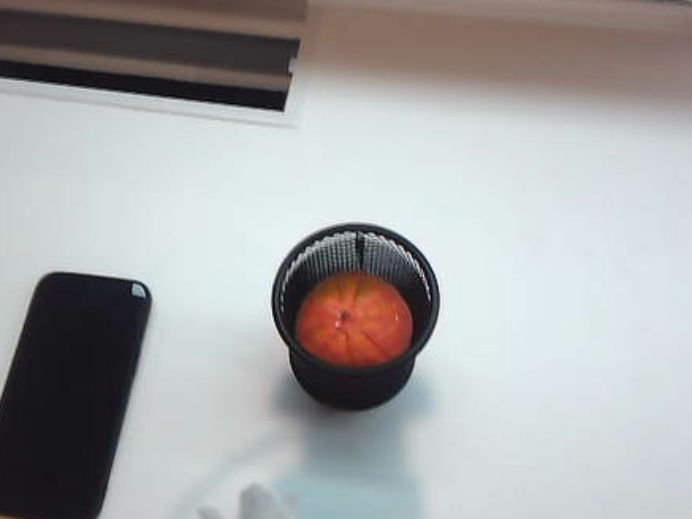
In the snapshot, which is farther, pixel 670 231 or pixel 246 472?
pixel 670 231

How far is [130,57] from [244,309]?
0.249m

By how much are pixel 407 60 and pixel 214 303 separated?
0.252m

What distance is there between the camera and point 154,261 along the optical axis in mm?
512

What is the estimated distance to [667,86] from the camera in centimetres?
57.2

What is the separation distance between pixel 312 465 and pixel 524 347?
6.28 inches

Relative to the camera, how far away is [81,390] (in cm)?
46.0

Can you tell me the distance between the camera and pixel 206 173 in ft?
1.783

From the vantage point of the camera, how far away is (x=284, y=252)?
514mm

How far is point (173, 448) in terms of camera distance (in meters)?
0.455

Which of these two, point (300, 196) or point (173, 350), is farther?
point (300, 196)

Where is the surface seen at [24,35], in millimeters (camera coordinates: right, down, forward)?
(-274, -191, 604)

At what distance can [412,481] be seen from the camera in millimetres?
447

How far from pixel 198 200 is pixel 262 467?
204 mm

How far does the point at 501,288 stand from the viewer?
501mm

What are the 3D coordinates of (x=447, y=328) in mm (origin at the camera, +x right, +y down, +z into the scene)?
(68, 47, 490)

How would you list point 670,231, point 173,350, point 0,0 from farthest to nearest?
point 0,0 > point 670,231 > point 173,350

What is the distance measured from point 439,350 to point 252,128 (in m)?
0.225

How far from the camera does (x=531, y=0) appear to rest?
610 millimetres

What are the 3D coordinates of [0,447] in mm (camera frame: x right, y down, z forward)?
(-220, 120, 445)

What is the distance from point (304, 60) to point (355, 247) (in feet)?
0.751

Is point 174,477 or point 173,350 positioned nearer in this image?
point 174,477

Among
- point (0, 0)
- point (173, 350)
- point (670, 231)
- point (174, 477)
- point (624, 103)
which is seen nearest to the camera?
point (174, 477)
